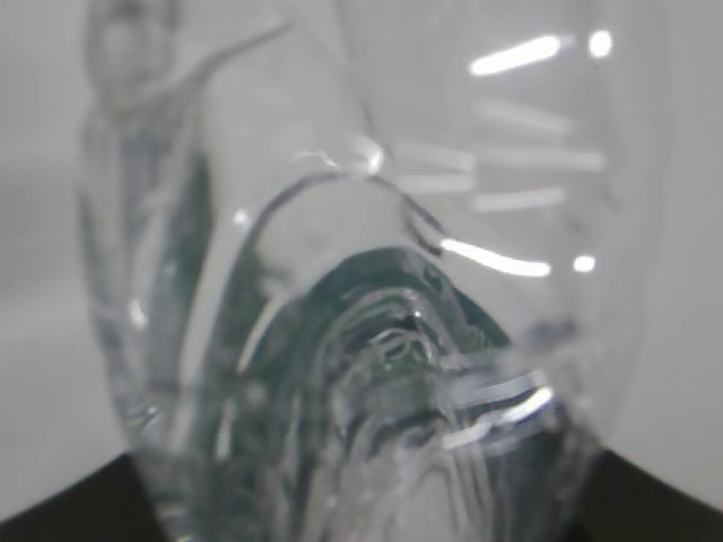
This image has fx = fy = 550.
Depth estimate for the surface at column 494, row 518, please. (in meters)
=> 0.091 meters
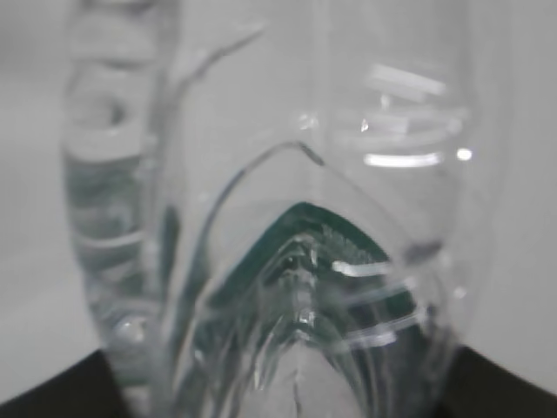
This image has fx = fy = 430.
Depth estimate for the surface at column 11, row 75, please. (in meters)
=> 0.191 meters
